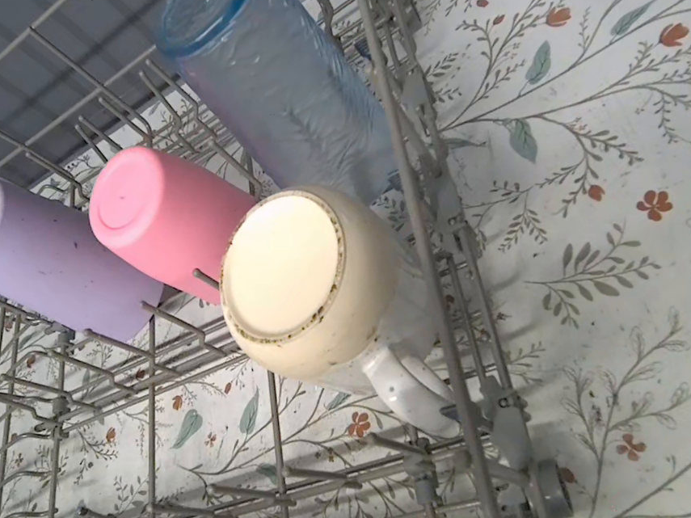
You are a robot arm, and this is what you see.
### Between the spot at [490, 229] and the spot at [107, 479], how much farther out is the latter, in cm? No need to be exact. Digits only.
8

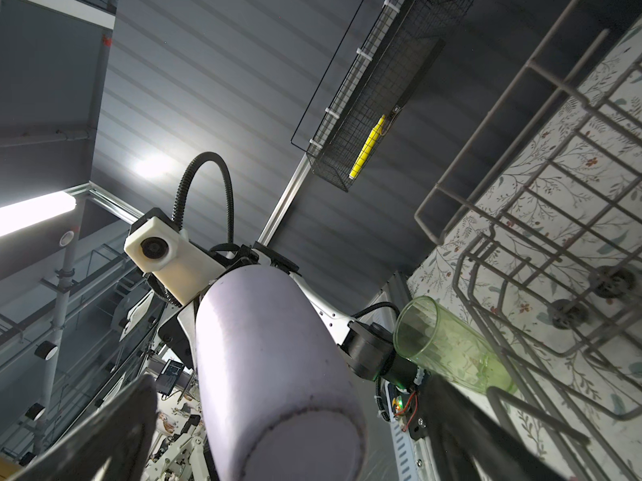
### Between the spot at [129, 454] and the spot at [291, 253], how much farther out is the latter, in cm? No need to be exact. Digits only.
74

